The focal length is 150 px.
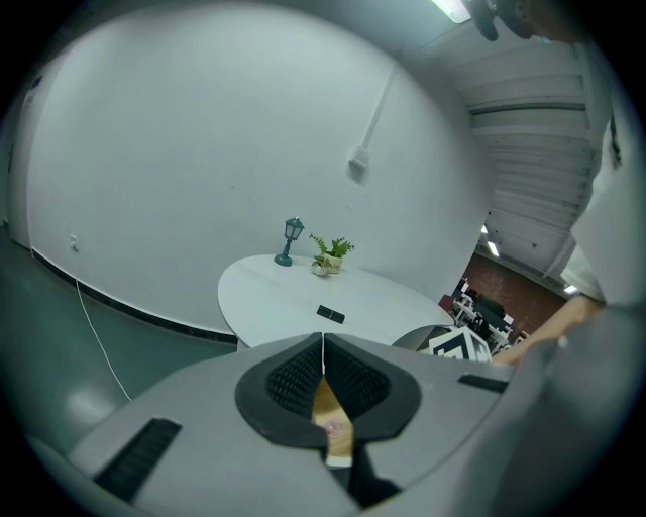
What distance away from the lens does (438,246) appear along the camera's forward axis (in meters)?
1.195

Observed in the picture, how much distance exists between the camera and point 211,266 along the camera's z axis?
69.1 centimetres

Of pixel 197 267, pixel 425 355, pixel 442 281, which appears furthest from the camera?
pixel 442 281

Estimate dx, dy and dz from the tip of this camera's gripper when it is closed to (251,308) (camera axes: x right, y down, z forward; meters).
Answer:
(-0.169, 0.058, 0.200)

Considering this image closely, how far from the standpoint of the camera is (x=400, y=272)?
1.125 metres

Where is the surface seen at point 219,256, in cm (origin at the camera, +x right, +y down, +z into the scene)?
(-53.4, -0.6, 68.9)

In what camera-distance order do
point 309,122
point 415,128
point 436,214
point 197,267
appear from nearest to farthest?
point 309,122, point 197,267, point 415,128, point 436,214

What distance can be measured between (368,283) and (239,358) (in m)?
0.780

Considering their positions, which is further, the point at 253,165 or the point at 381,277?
the point at 381,277

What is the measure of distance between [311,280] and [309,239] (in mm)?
304

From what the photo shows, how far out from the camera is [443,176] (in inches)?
37.12

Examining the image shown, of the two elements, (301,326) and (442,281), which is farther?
(442,281)

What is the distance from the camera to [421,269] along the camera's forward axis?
3.967ft

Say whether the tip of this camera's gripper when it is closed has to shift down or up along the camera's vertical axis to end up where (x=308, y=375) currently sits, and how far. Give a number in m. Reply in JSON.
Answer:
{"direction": "down", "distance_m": 0.021}

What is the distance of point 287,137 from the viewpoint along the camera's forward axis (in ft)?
1.947

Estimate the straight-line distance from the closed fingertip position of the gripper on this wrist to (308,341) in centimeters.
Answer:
2.4

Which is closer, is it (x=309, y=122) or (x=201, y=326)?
(x=309, y=122)

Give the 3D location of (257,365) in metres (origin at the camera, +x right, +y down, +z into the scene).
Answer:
(-0.033, 0.053, 0.062)

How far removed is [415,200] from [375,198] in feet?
1.133

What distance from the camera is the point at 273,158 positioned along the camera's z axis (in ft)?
2.004

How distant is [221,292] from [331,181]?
2.267 ft

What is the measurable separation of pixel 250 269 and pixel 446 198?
4.878 feet

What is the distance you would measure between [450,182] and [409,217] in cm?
59.1

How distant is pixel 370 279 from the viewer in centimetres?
86.8

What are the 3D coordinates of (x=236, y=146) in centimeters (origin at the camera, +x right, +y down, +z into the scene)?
(-39.5, -50.2, 54.1)

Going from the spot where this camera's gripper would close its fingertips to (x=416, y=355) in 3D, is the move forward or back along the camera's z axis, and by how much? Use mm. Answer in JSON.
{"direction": "back", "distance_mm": 42}

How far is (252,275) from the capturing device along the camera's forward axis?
440mm
